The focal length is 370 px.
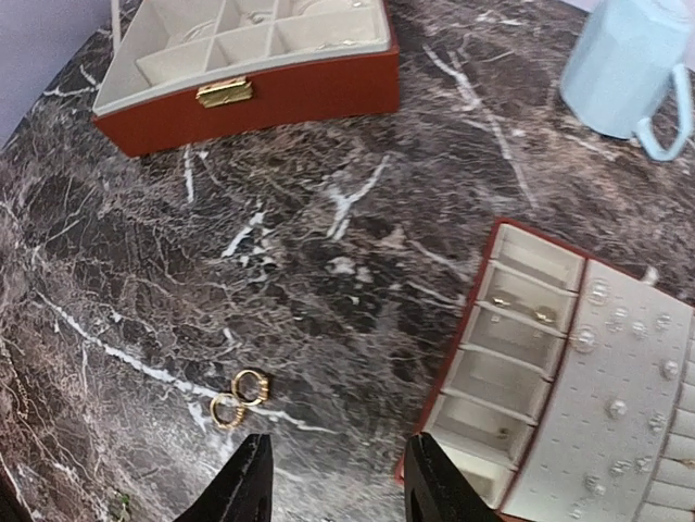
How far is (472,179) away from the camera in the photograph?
0.23m

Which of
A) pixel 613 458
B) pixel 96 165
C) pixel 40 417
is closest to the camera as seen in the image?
pixel 613 458

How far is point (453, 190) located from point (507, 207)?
0.04 metres

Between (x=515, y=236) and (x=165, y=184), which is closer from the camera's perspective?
(x=515, y=236)

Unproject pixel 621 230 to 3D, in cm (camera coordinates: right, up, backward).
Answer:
(19.7, 2.2, -20.5)

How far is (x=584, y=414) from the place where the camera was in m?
0.16

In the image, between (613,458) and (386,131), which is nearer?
(613,458)

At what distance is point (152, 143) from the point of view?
0.27 meters

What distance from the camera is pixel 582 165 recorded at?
223mm

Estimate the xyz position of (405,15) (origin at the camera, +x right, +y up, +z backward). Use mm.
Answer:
(64, 229, -292)

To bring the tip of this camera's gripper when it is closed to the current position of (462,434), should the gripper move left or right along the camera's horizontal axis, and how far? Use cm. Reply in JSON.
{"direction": "right", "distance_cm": 6.7}

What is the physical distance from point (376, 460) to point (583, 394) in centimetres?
12.0

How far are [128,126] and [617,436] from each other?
0.38 m

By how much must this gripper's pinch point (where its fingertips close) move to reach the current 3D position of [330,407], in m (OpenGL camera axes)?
(-0.004, -0.030, -0.107)

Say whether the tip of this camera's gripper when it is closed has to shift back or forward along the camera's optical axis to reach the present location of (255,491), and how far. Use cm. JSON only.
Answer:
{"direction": "back", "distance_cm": 1.9}

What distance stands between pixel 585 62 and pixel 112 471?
1.463ft

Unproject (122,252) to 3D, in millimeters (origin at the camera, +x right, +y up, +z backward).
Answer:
(-165, 7, -254)

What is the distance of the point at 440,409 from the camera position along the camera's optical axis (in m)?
0.17

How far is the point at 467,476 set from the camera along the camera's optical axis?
172 millimetres

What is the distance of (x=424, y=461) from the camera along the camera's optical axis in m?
0.08

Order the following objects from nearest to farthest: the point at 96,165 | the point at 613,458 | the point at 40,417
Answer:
the point at 613,458 → the point at 40,417 → the point at 96,165

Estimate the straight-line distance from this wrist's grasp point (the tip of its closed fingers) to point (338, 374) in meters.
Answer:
0.11

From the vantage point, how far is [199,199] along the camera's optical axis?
10.12 inches

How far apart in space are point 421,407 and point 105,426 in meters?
0.22

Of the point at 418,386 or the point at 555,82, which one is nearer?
the point at 418,386

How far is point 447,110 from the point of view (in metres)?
0.25
